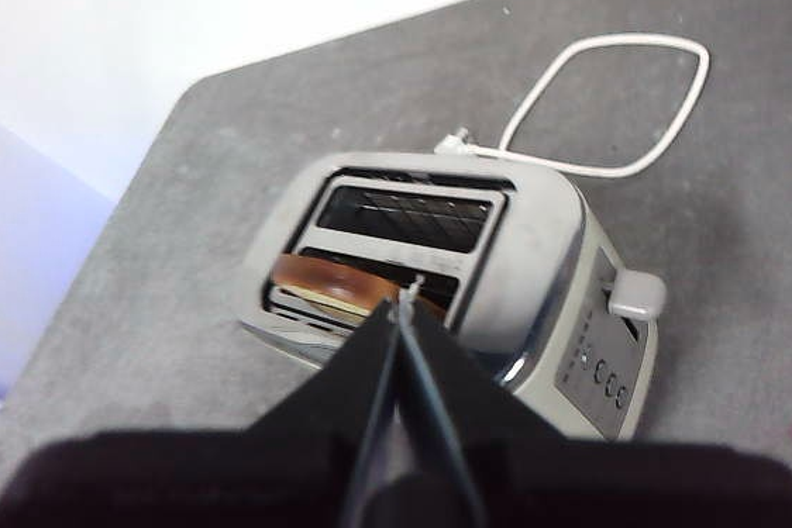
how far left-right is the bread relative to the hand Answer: Left: 47 millimeters
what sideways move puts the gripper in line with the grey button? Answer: Right: 123 millimeters
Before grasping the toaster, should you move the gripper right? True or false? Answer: True
